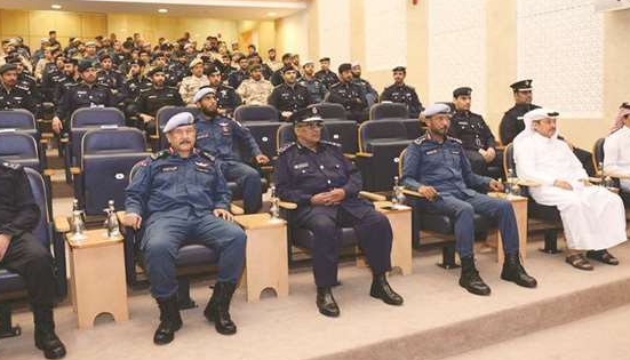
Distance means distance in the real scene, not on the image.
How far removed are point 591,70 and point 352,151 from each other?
9.93 ft

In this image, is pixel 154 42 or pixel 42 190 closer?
pixel 42 190

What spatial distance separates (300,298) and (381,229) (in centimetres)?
62

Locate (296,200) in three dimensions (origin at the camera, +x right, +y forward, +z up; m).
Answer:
(-0.11, 3.61, -0.12)

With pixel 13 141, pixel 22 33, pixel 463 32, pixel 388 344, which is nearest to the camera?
pixel 388 344

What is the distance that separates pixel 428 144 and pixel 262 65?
6.79 metres

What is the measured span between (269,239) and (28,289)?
1.28 metres

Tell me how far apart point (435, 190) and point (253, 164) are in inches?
66.2

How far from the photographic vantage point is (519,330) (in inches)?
131

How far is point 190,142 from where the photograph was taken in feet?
11.4

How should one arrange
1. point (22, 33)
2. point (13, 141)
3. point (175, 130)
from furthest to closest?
1. point (22, 33)
2. point (13, 141)
3. point (175, 130)

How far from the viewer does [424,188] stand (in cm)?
390

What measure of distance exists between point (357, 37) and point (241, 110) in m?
6.47

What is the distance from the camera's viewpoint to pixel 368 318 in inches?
125

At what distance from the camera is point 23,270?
9.12 feet

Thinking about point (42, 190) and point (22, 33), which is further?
point (22, 33)

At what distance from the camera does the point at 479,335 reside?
3.18 metres

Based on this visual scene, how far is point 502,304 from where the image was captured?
337 centimetres

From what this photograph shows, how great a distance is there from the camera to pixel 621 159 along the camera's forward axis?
4927 mm

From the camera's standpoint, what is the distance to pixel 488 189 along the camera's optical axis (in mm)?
4296

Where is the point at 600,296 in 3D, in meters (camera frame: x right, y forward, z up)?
(1.73, 3.71, -0.70)

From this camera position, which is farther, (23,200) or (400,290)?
(400,290)

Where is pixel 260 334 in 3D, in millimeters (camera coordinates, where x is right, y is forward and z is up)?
(-269, 2975, -755)
